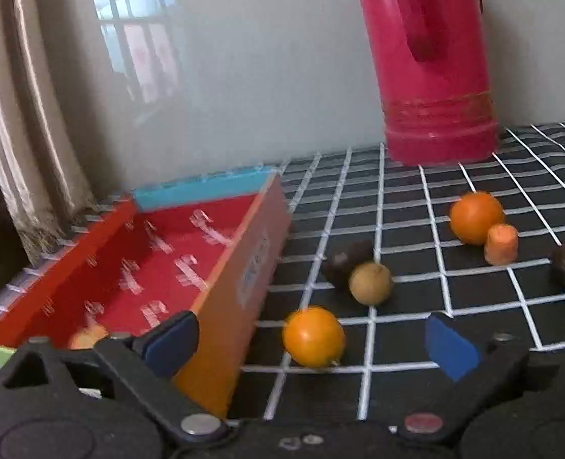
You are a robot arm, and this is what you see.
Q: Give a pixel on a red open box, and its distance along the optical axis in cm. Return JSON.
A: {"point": [130, 268], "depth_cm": 36.0}
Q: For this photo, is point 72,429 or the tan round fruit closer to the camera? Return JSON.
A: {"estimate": "point 72,429"}
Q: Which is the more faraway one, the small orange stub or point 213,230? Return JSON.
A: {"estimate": "point 213,230"}
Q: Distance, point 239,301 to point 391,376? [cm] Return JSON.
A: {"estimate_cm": 9.8}
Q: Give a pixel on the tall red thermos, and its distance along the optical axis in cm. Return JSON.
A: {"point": [425, 29], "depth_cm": 31.7}
